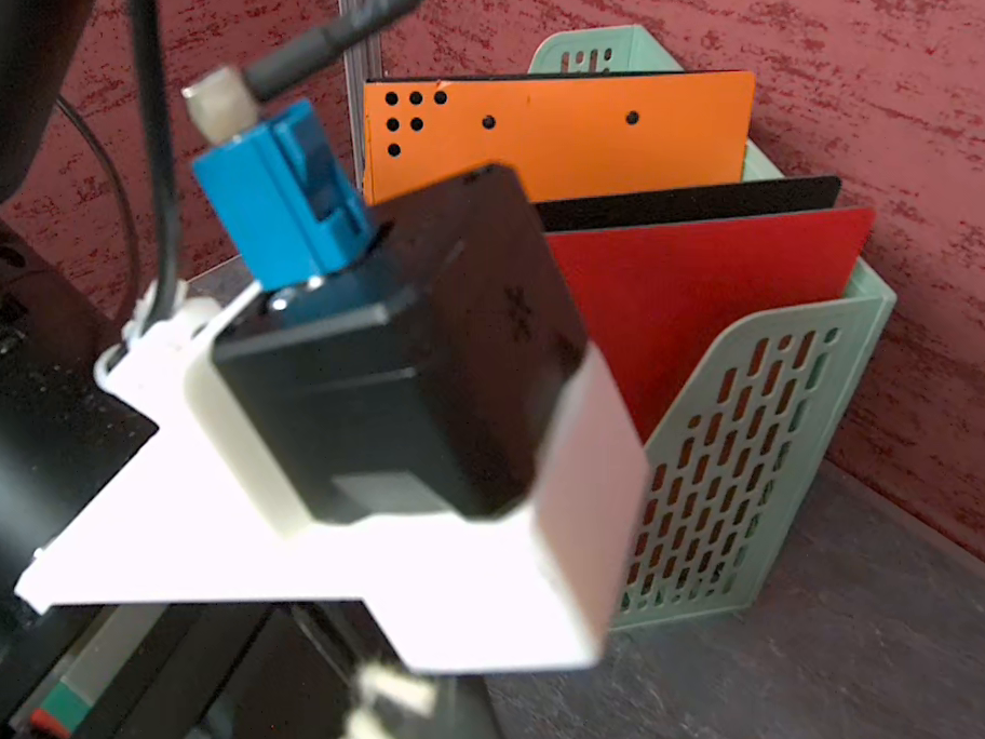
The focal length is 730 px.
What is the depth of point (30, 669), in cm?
10.5
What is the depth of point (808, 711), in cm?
47.0
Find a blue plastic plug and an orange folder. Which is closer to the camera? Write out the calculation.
Blue plastic plug: pixel (281, 196), depth ~ 7.7 cm
Orange folder: pixel (591, 136), depth ~ 44.6 cm
Compare the depths: 7.7 < 44.6
Answer: blue plastic plug
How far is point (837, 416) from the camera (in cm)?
39.4
